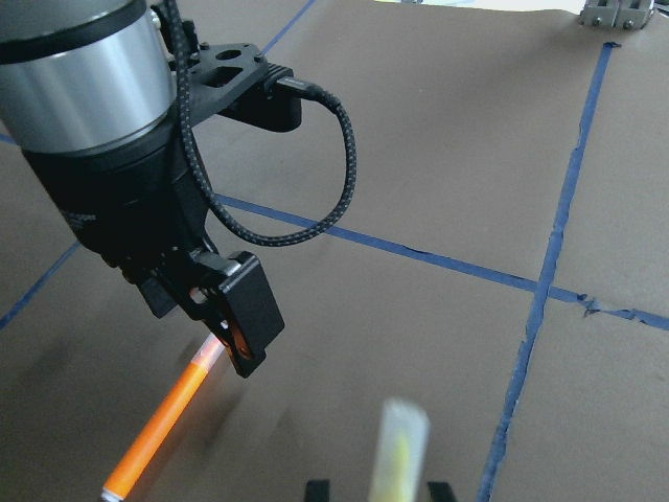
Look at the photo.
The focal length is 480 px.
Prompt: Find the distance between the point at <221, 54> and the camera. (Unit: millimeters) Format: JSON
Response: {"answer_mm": 271}

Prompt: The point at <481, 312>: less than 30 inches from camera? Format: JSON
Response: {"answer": true}

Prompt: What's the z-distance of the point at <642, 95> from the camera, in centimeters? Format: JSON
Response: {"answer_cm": 47.2}

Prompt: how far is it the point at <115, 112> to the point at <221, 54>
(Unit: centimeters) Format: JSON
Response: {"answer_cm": 9.7}

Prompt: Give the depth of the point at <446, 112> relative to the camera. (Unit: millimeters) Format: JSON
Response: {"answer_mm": 500}

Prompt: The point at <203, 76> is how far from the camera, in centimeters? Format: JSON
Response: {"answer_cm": 25.0}

